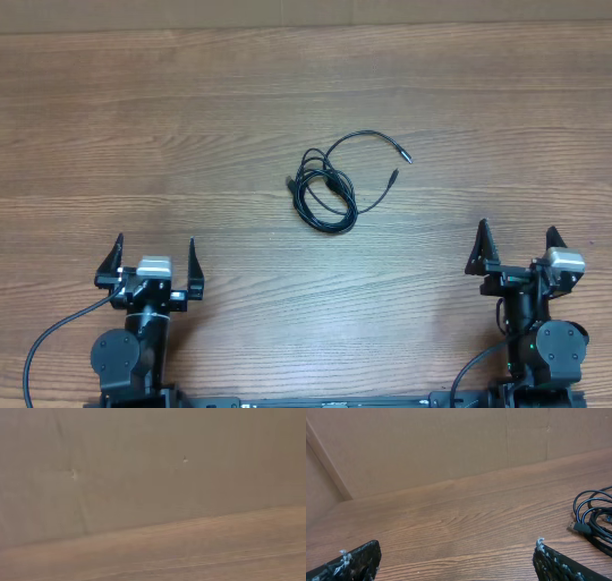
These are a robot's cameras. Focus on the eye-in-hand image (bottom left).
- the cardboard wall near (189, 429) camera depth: 23.2 in
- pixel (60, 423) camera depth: 23.7 in
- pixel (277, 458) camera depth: 23.3 in
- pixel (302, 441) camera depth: 22.9 in
